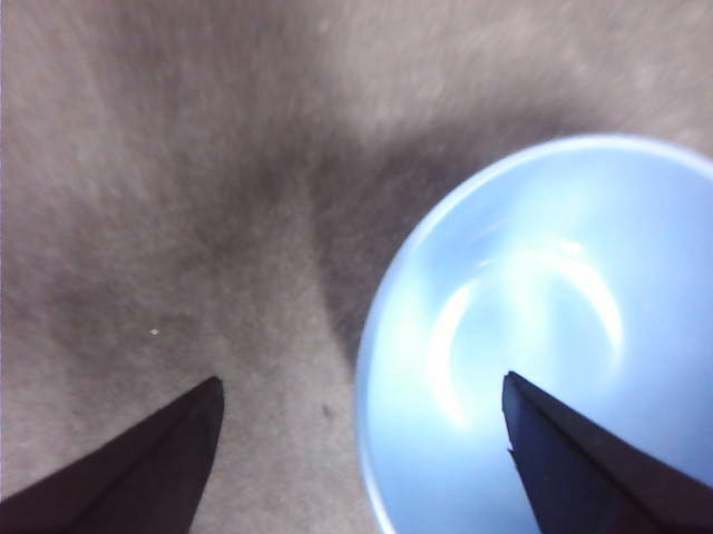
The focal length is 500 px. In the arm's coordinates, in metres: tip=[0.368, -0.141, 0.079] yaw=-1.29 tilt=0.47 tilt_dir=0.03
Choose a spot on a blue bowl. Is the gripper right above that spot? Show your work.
Blue bowl: pixel (560, 272)
Going straight down, the gripper lands at: (368, 388)
Offset right in the picture ≈ 0.072 m
Offset up in the picture ≈ 0.032 m
Picture right, in the arm's axes = (cos(yaw), sin(yaw)) = (cos(-1.29), sin(-1.29)) = (0.277, -0.961)
Picture up, in the arm's axes = (-sin(yaw), cos(yaw)) = (0.961, 0.277)
Move = offset right × picture right + offset up × picture up = 0.072 × (0.277, -0.961) + 0.032 × (0.961, 0.277) = (0.051, -0.060) m
New position = tip + move = (0.368, -0.141) + (0.051, -0.060) = (0.419, -0.201) m
Length of the move = √(0.051² + (-0.060)²) = 0.079 m
Lined up (within 0.02 m)? 0.079 ≥ 0.02, so no
